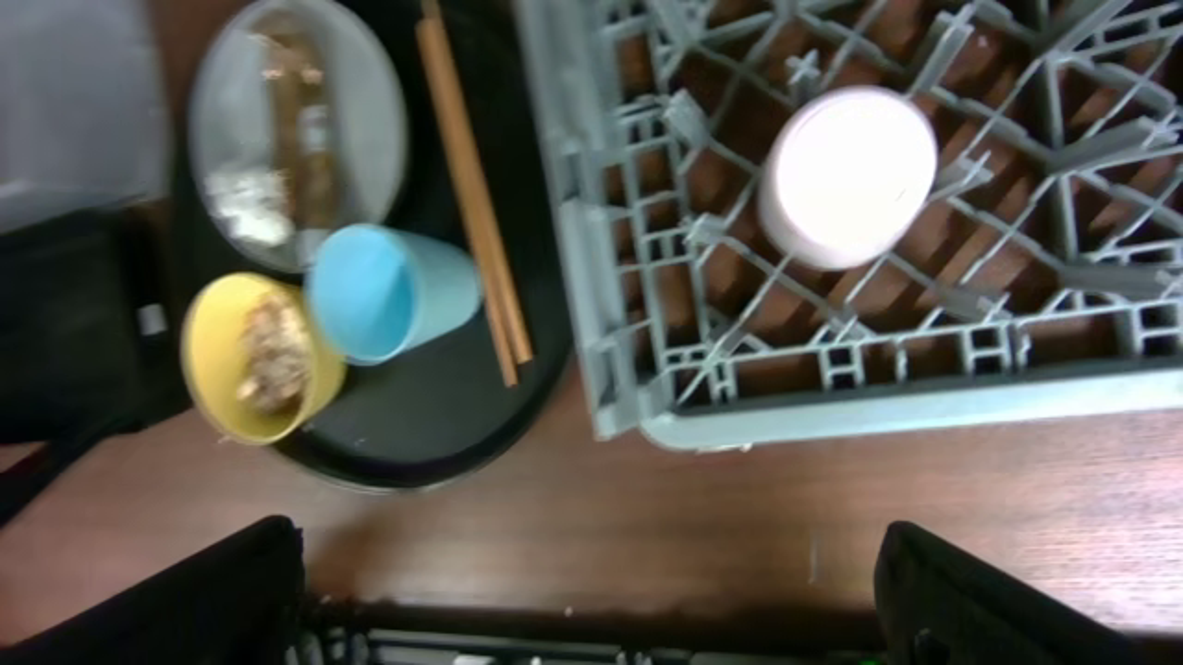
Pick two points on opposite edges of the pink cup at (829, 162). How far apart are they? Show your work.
Real size ≈ 5.9 cm
Edge pixels: (782, 127), (909, 223)
Apparent size = sqrt((909 - 782)^2 + (223 - 127)^2) = 159 px
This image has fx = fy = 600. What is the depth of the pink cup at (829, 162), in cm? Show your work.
Depth = focal length * real size / apparent size = 600 * 5.9 / 159 = 22.3 cm
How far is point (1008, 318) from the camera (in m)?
0.289
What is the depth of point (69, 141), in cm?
42.3
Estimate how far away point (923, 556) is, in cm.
8.2
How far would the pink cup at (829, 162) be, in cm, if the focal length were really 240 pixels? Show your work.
Depth = focal length * real size / apparent size = 240 * 5.9 / 159 = 8.9 cm
